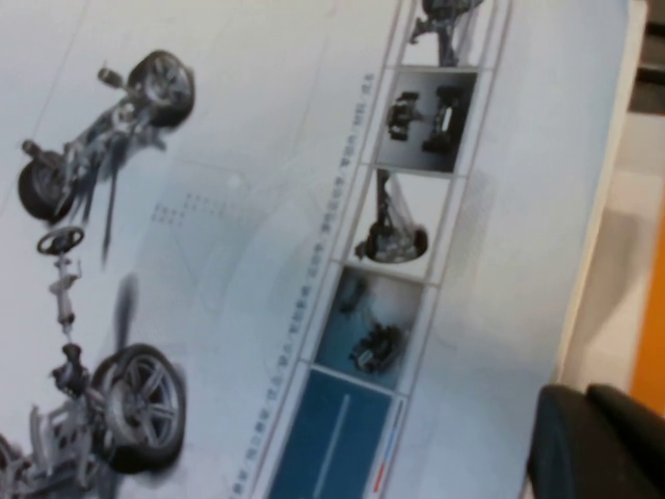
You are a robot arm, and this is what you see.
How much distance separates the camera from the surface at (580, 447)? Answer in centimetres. ~9.2 centimetres
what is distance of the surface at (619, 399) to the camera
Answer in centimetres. ~10.7 centimetres
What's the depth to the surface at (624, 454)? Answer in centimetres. ~9.0 centimetres
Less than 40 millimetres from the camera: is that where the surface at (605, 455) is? no
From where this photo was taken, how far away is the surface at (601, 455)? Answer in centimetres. ~8.9 centimetres
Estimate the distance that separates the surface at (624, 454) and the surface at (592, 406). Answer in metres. ~0.015 metres
